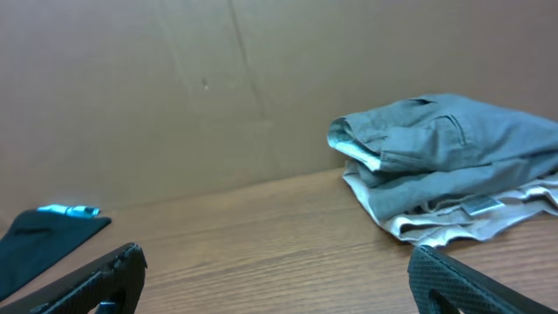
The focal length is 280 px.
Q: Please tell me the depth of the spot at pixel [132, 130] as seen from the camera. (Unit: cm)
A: It's about 65.2 centimetres away.
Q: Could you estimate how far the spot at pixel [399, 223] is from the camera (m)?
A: That's 0.341 metres.
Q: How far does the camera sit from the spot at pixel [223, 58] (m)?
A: About 0.575 metres.
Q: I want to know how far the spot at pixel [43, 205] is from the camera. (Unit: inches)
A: The depth is 30.2 inches.
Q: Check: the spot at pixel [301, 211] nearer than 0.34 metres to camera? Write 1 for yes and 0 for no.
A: 0
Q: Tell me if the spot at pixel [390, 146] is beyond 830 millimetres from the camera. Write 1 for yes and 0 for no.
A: 0
